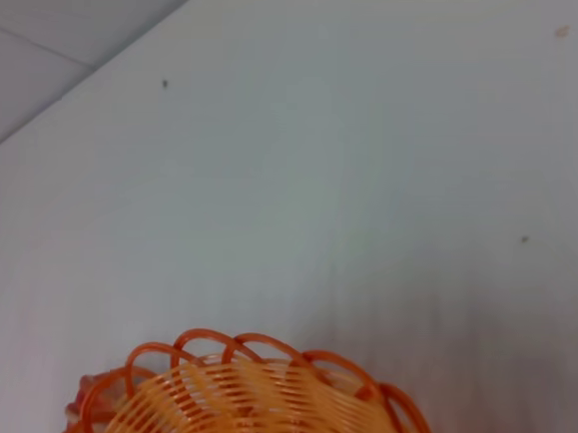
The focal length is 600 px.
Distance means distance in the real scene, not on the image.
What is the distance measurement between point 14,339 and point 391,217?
40.6 centimetres

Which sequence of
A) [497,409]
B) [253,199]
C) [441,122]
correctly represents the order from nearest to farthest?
[497,409], [441,122], [253,199]

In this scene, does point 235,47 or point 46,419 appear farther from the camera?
point 46,419

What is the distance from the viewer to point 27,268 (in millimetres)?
551

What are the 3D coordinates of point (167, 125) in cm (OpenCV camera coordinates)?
(-8.7, -6.5, 43.2)

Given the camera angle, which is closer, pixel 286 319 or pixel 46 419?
pixel 286 319

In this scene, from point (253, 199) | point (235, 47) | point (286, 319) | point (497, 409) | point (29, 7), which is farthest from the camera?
point (29, 7)

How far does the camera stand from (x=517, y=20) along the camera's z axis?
25.0cm

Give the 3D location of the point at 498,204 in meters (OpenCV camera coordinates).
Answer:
(0.082, -0.005, 0.238)

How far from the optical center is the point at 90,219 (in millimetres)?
485

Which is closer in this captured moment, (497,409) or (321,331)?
(497,409)

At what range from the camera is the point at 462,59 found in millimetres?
265

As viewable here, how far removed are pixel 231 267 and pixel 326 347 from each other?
0.289 ft

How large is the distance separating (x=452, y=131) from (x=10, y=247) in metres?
0.48

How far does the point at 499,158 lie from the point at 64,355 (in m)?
0.36

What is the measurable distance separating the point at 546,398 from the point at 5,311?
500 mm

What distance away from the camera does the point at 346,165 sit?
30.0 cm

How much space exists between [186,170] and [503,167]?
224mm

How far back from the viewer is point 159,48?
46.4 centimetres

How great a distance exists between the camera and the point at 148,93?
0.46 m

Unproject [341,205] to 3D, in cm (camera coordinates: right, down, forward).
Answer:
(2.6, -0.6, 29.7)

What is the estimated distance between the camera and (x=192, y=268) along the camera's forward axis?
14.72 inches

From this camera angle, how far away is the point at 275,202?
332mm
